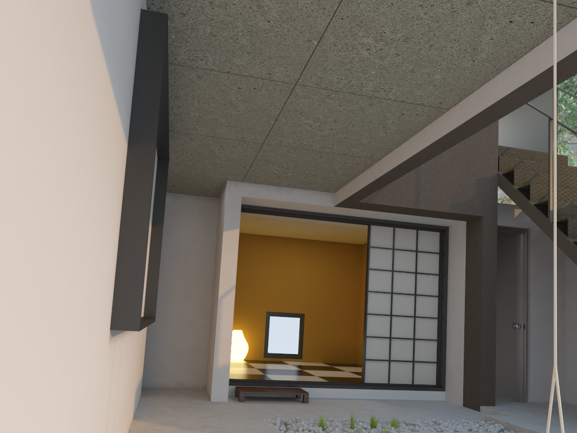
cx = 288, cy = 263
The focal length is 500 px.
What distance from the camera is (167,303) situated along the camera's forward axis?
5578 millimetres

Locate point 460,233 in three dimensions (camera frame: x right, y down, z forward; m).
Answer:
(1.98, -0.34, 5.71)

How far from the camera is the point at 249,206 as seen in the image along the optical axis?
214 inches

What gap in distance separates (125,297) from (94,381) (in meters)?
0.40

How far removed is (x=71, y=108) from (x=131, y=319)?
1.07 meters

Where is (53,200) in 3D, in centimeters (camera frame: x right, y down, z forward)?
(-41, -11, 87)

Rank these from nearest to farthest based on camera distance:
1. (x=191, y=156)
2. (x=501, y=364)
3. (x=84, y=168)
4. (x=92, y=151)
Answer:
1. (x=84, y=168)
2. (x=92, y=151)
3. (x=191, y=156)
4. (x=501, y=364)

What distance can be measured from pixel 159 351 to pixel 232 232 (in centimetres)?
163

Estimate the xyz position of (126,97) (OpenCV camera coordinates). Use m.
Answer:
(-0.58, -0.59, 1.78)

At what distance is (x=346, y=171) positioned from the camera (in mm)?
4488

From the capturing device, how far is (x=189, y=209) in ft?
18.8

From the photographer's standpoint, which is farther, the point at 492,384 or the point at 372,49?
the point at 492,384

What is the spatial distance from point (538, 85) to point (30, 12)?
243 cm

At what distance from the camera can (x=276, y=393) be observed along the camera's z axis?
4.95 metres

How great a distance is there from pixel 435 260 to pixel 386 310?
0.89 m

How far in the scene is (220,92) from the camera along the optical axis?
10.0ft

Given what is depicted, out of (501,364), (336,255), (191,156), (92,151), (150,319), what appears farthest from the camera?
(336,255)

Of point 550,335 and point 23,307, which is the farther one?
point 550,335

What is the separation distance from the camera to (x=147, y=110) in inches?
77.5

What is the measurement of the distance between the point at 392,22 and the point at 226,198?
302 centimetres

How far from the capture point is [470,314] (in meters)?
5.39

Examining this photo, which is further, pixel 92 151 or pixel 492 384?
pixel 492 384

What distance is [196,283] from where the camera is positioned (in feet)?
18.6
